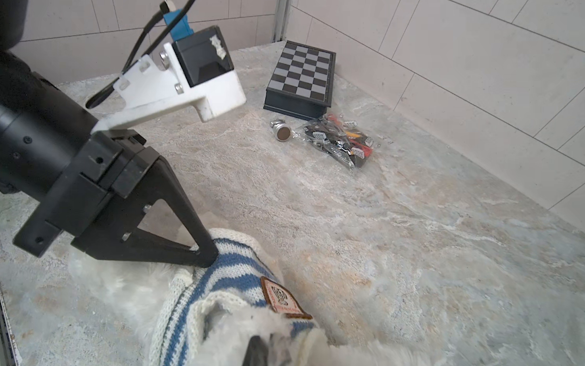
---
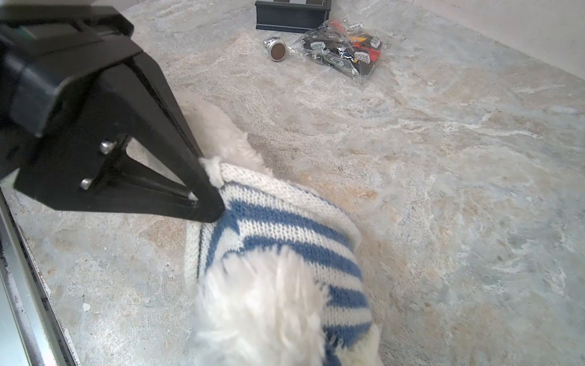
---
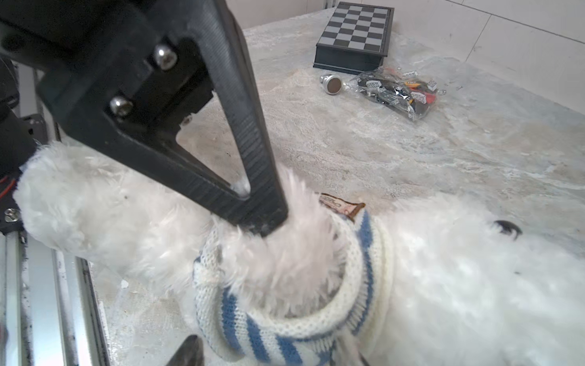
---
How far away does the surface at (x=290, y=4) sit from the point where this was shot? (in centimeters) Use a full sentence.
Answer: The camera's distance to the surface at (x=290, y=4) comes out to 75.5 centimetres.
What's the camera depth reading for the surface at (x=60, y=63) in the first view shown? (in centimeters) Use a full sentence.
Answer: The camera is separated from the surface at (x=60, y=63) in the first view shown by 48.4 centimetres.
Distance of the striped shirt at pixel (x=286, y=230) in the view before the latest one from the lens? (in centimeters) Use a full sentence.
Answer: The striped shirt at pixel (x=286, y=230) in the view before the latest one lies at roughly 12.4 centimetres from the camera.
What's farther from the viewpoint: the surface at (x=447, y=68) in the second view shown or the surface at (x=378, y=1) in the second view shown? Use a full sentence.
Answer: Of the surface at (x=447, y=68) in the second view shown and the surface at (x=378, y=1) in the second view shown, the one sitting further away is the surface at (x=378, y=1) in the second view shown.
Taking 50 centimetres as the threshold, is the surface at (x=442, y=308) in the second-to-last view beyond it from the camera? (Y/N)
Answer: N.
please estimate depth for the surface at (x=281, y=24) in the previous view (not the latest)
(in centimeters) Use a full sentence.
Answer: The camera is separated from the surface at (x=281, y=24) in the previous view (not the latest) by 47.9 centimetres.
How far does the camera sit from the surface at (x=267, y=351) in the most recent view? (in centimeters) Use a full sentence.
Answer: Relative to the camera, the surface at (x=267, y=351) in the most recent view sits at a depth of 10.7 centimetres.
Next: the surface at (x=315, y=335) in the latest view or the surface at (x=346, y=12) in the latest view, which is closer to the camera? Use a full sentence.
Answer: Of the surface at (x=315, y=335) in the latest view and the surface at (x=346, y=12) in the latest view, nearest the camera position is the surface at (x=315, y=335) in the latest view.
